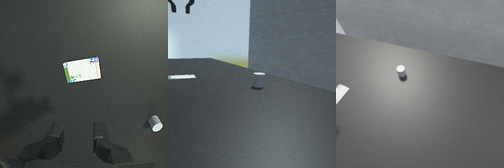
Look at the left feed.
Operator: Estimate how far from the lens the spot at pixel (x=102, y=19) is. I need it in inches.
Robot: 11in
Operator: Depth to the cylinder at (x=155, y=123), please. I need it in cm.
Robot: 34cm
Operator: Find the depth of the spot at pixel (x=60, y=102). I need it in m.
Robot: 0.37m
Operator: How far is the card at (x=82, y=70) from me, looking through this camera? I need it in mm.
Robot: 323mm
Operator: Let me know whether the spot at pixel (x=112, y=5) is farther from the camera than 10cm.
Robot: yes
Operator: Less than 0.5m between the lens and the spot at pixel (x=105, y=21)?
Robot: yes
